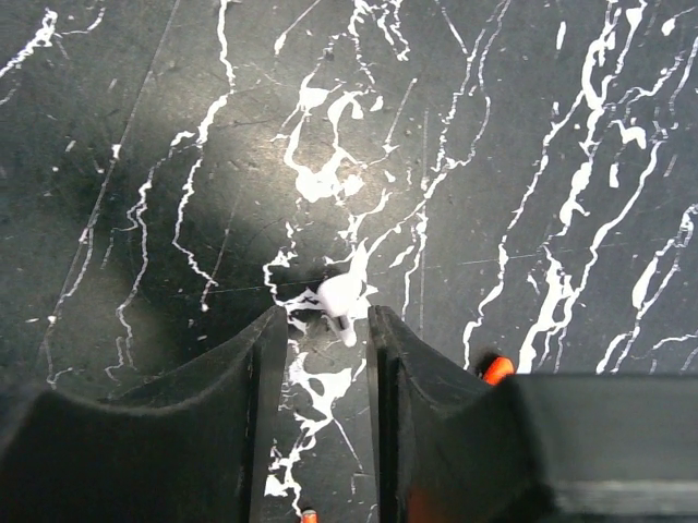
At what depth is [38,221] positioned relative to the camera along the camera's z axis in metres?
0.132

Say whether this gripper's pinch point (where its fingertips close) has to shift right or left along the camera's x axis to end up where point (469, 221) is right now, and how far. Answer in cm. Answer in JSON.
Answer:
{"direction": "right", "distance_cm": 5.8}

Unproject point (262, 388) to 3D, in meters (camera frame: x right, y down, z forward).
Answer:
(-0.022, 0.031, 0.108)

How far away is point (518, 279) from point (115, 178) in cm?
16.7

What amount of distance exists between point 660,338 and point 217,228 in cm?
24.2

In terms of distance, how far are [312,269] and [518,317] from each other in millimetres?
103

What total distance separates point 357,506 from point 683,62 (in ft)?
0.836

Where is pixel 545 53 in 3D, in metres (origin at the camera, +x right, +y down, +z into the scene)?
(0.080, -0.087, 0.174)

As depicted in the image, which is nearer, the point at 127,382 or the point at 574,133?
the point at 127,382

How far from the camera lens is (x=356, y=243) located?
0.167m

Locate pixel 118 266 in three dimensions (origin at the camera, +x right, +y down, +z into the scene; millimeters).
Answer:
(-77, 0, 142)

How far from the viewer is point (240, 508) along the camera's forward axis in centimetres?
8.6

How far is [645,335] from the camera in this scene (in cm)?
23.2

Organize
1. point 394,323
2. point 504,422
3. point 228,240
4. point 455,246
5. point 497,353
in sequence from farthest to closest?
point 497,353, point 455,246, point 228,240, point 394,323, point 504,422

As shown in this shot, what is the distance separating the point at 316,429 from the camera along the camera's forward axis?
181 millimetres

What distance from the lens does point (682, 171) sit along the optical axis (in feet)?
0.698

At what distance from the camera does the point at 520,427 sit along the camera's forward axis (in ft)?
0.123

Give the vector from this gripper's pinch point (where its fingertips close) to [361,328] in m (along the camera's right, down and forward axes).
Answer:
(0.013, 0.009, 0.027)

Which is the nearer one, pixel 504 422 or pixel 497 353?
pixel 504 422

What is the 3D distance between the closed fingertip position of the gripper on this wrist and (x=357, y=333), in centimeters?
3.1

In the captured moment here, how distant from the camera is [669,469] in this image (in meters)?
0.030

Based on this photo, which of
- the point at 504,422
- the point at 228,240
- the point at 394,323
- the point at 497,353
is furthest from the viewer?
the point at 497,353

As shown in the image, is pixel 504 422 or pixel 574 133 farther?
pixel 574 133

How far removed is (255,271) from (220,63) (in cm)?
7.1

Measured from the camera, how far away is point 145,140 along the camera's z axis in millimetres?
136

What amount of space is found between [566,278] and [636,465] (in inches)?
7.63

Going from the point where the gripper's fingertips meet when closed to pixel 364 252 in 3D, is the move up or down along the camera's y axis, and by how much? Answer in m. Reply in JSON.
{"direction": "up", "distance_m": 0.022}
